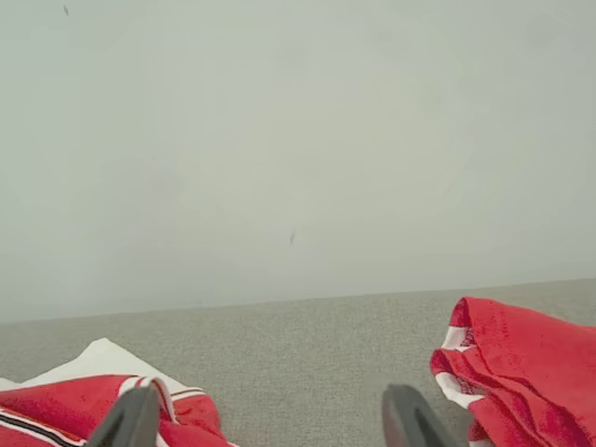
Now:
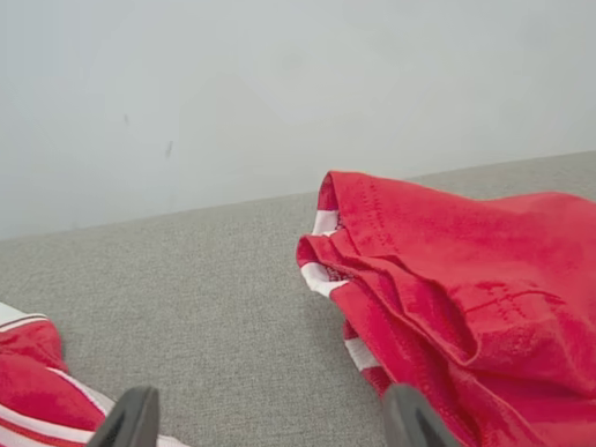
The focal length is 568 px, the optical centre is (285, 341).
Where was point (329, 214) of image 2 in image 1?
[459, 330]
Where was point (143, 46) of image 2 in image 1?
[282, 155]
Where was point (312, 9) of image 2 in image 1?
[434, 132]
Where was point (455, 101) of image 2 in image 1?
[559, 215]
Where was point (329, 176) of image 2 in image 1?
[463, 300]
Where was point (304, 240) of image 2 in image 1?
[438, 352]
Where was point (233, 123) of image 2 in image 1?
[352, 222]
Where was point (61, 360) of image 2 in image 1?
[221, 432]
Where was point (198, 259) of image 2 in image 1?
[328, 350]
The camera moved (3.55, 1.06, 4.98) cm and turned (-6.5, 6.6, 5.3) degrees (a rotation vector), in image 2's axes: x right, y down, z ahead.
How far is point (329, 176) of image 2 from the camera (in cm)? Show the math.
Match in image 1: (463, 300)
Lens distortion: small
Corrected for the turn = (463, 300) rotated by (6.5, -6.6, -5.3) degrees = (388, 223)
Disparity in x = 388 - 329 = 59 px
Pixels from centre = 388 - 285 = 103 px
Depth = (focal length * move right - pixels from centre * move ahead) / disparity = (568 * 3.55 - 103 * 4.98) / 59 = (2016.4 - 512.94) / 59 = 1503.46 / 59 = 25.5 cm
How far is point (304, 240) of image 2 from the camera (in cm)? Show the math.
Match in image 1: (438, 352)
Lens distortion: small
Corrected for the turn = (438, 352) rotated by (6.5, -6.6, -5.3) degrees = (368, 277)
Disparity in x = 368 - 304 = 64 px
Pixels from centre = 368 - 285 = 83 px
Depth = (focal length * move right - pixels from centre * move ahead) / disparity = (568 * 3.55 - 83 * 4.98) / 64 = (2016.4 - 413.34) / 64 = 1603.06 / 64 = 25.0 cm
